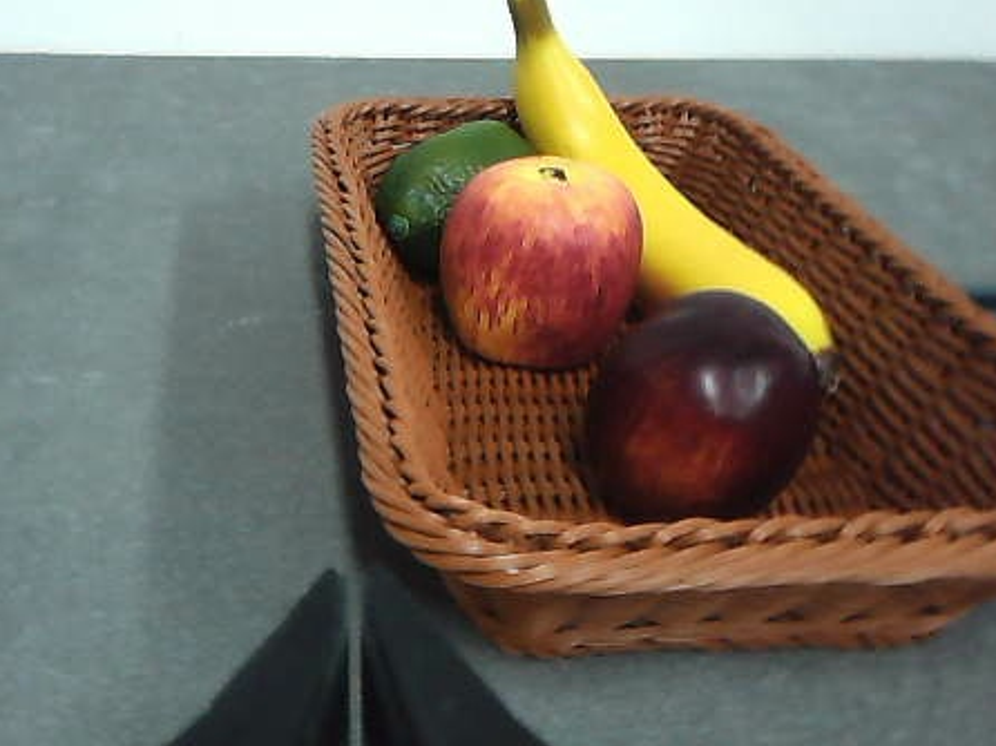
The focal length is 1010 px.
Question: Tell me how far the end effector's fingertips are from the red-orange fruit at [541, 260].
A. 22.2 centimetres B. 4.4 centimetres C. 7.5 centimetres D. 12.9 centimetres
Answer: A

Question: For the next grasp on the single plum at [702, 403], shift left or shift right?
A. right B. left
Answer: A

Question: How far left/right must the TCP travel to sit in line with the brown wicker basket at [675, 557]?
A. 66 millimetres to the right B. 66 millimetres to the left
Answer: A

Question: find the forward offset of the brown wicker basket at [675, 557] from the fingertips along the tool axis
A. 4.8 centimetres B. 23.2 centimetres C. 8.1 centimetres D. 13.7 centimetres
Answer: C

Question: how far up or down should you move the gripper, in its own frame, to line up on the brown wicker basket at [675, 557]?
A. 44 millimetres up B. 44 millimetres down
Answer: B

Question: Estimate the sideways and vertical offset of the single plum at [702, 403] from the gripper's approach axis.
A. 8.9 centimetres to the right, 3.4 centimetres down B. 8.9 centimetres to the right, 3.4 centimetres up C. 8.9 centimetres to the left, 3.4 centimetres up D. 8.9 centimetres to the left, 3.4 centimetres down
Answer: A

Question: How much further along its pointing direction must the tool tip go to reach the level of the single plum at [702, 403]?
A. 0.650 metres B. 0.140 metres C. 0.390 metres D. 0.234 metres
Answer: B

